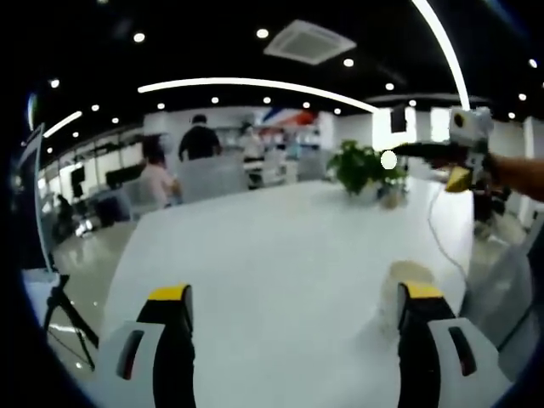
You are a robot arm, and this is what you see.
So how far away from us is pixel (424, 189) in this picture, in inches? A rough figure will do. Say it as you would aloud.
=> forty-six inches
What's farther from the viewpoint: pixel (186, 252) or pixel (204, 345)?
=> pixel (186, 252)
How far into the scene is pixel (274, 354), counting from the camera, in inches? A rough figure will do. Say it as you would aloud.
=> eight inches
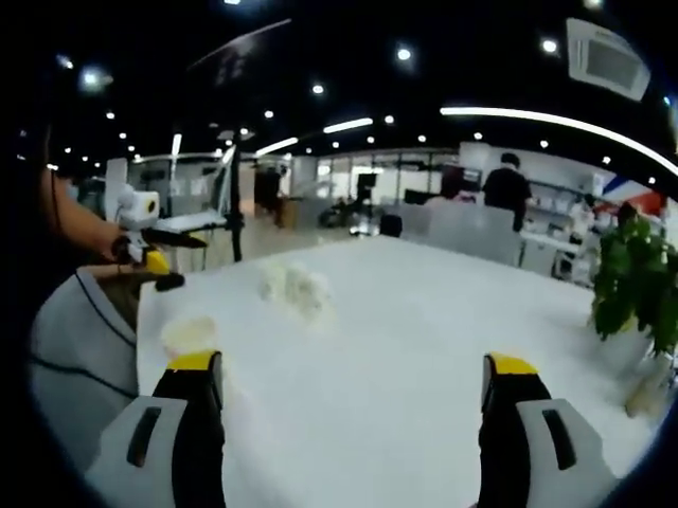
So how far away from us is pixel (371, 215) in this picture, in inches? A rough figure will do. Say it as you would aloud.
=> two hundred thirty-four inches
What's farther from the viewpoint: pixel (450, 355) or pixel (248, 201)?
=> pixel (248, 201)
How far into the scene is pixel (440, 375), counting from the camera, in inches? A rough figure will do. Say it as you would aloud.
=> eleven inches
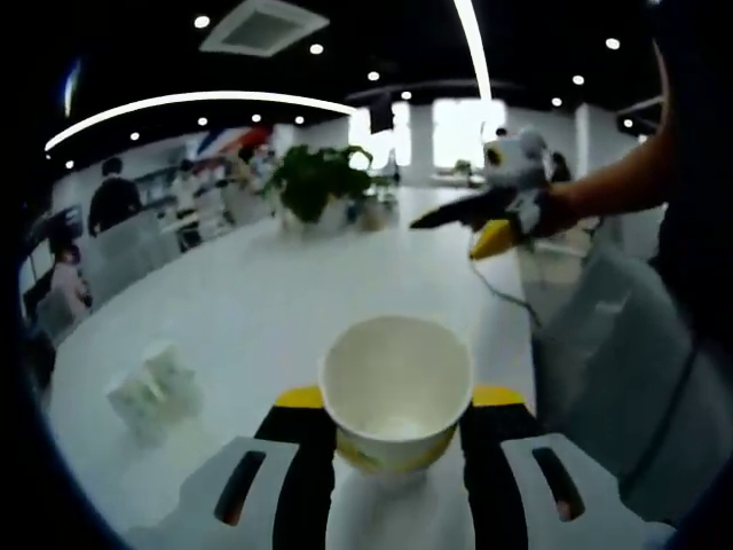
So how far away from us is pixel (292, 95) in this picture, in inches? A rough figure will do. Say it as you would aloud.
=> one hundred thirty-two inches
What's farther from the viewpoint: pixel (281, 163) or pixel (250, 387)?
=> pixel (281, 163)
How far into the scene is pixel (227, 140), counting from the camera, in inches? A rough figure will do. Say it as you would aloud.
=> one hundred fifty-one inches
